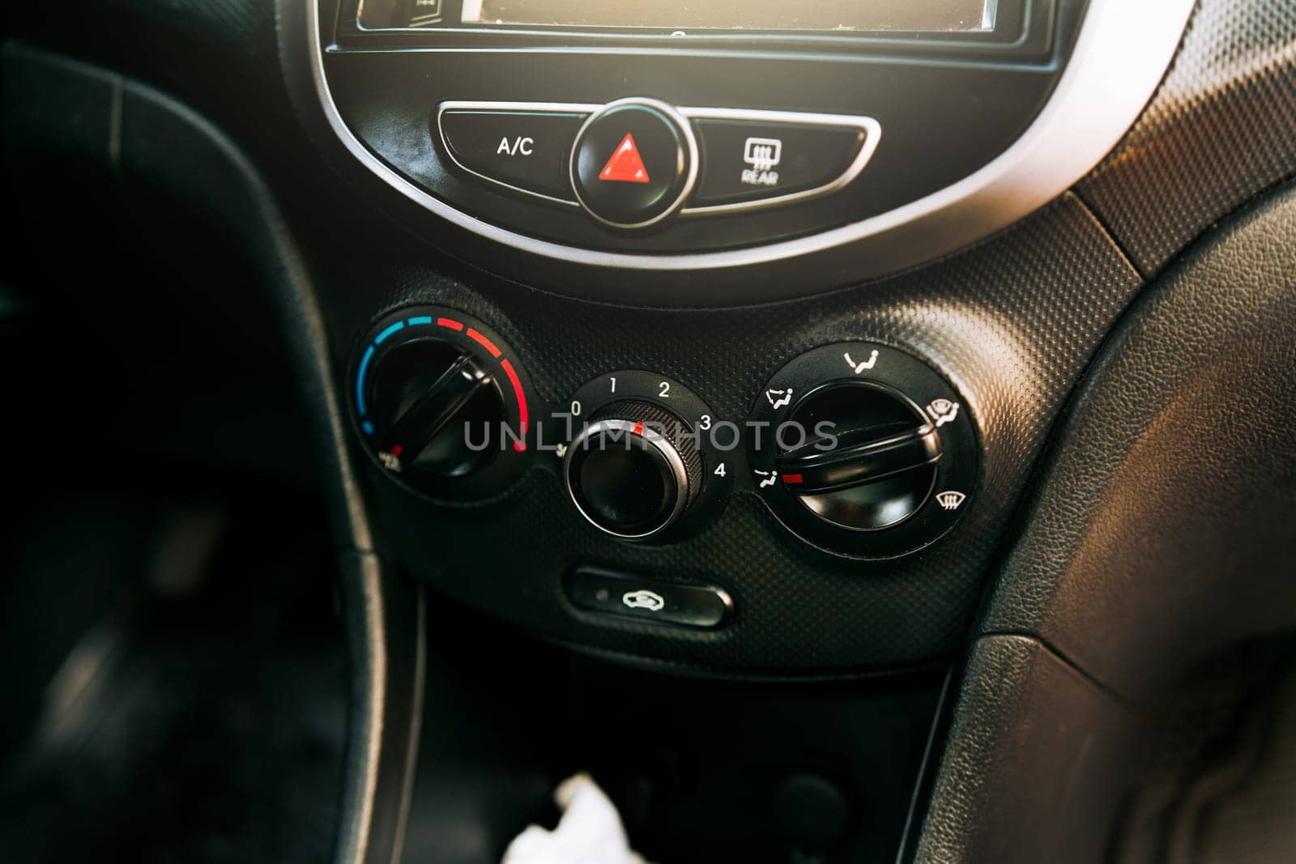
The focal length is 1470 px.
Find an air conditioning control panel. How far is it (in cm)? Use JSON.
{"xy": [654, 155], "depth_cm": 42.4}
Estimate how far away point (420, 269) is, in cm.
47.7
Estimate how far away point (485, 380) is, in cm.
46.5
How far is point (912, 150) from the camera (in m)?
0.41
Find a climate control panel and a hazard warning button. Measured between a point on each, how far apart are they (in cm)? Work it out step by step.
Climate control panel: at (667, 440), depth ≈ 44.5 cm
Hazard warning button: at (634, 163), depth ≈ 42.6 cm
Difference across the image ≈ 8.1 cm
Depth difference = 44.5 - 42.6 = 1.9 cm
Straight-line distance = √(difference across the image² + depth difference²) = √(8.1² + 1.9²) = 8.3 cm
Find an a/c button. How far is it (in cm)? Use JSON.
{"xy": [513, 146], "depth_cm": 44.5}
